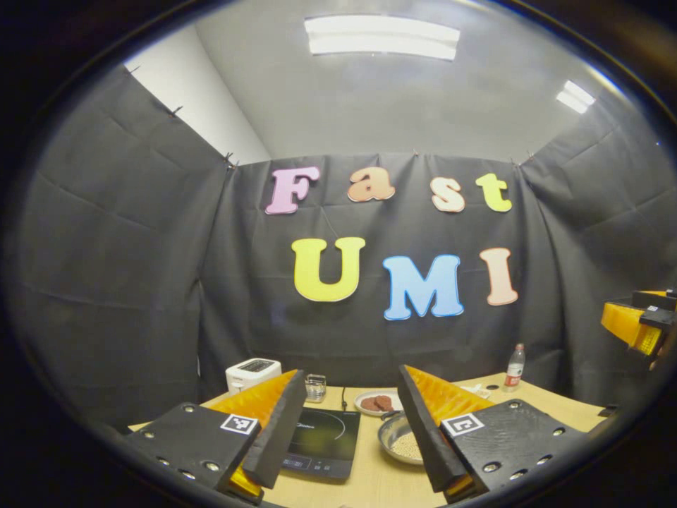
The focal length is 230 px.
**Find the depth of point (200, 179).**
around 1.12 meters

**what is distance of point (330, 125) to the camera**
around 2.16 meters

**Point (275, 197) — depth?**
around 1.25 meters

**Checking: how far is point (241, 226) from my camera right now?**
around 1.21 meters

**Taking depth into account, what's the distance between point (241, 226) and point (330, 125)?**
around 1.79 meters

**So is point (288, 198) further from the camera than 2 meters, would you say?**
no

